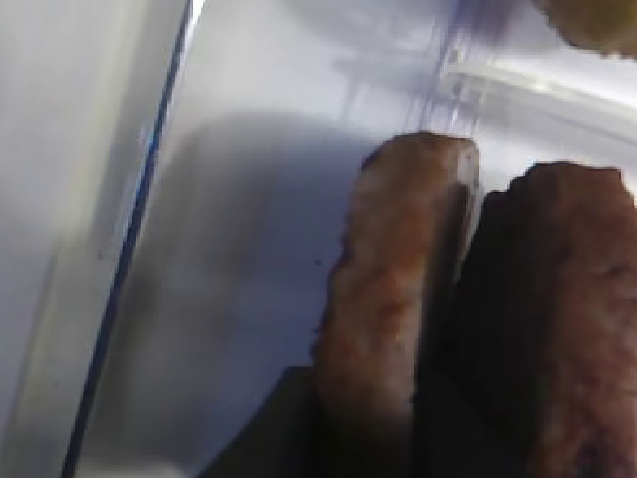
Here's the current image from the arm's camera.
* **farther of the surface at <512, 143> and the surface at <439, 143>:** The surface at <512, 143>.
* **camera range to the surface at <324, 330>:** 10 centimetres.
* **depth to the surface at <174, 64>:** 18 centimetres.
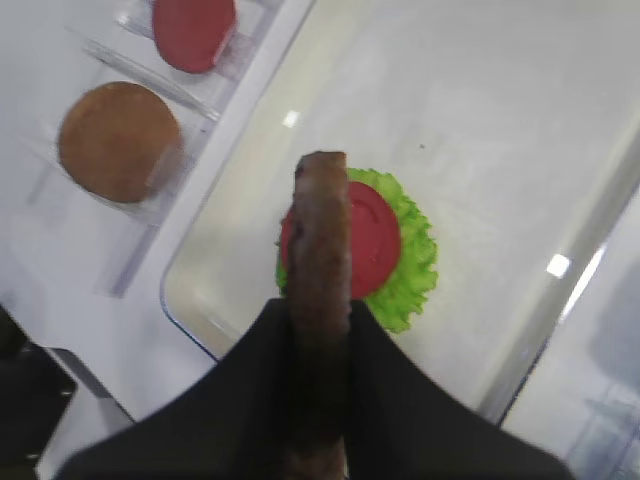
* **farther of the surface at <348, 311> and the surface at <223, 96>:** The surface at <223, 96>.
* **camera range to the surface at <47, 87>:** 54 centimetres.
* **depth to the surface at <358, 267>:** 31 centimetres.
